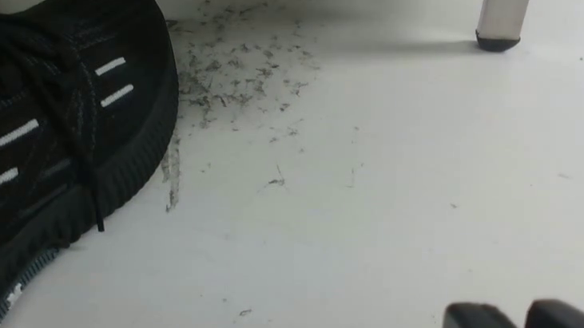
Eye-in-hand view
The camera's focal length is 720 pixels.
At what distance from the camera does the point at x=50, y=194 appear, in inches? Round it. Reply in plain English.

Seen from the camera, the point at x=50, y=194 lies at a depth of 10 in.

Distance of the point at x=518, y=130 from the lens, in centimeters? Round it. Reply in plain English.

The point at x=518, y=130 lies at roughly 35 cm from the camera.

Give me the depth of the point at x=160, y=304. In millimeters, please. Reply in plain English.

The point at x=160, y=304 sits 271 mm from the camera.

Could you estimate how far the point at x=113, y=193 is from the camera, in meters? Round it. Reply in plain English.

The estimated depth of the point at x=113, y=193 from the camera is 0.29 m.

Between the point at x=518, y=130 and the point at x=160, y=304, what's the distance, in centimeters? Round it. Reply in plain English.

The estimated distance from the point at x=160, y=304 to the point at x=518, y=130 is 19 cm.

